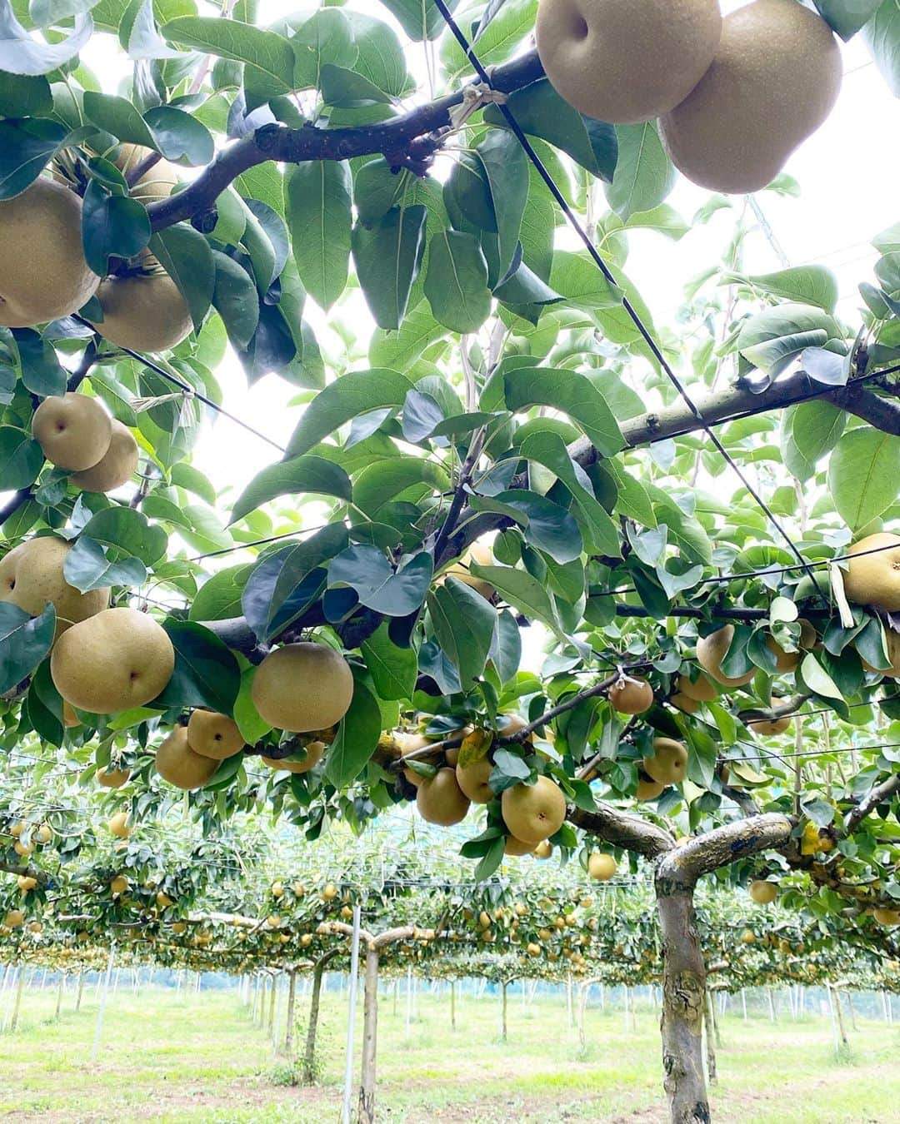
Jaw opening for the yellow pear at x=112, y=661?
I'd say 9.8 cm.
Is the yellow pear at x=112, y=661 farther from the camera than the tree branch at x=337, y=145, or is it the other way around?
Looks like the yellow pear.
